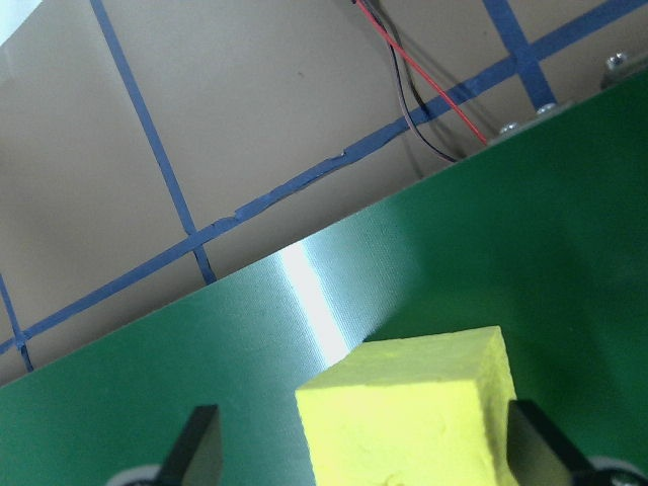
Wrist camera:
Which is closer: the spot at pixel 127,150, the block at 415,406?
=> The nearer one is the block at 415,406.
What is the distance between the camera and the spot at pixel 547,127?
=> 17.2 cm, roughly.
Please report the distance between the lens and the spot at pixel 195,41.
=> It's 32.2 cm away.
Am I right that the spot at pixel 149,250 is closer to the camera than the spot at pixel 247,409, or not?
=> no
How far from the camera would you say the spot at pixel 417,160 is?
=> 26.5 cm, roughly.
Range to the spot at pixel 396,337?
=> 20.8 cm or so.
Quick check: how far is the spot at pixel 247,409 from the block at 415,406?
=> They're about 13.5 cm apart.
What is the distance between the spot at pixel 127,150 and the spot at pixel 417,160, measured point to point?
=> Straight line: 22.8 cm.
